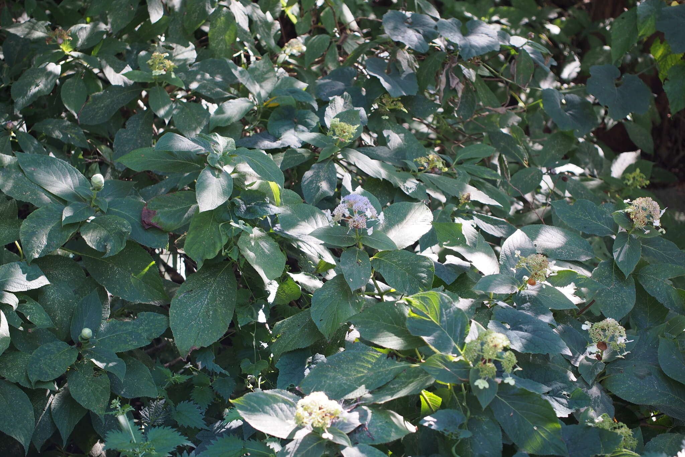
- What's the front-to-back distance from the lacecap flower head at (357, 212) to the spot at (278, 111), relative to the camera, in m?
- 0.345 meters
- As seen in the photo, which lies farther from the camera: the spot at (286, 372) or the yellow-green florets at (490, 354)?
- the spot at (286, 372)
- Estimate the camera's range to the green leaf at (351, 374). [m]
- 1.038 meters
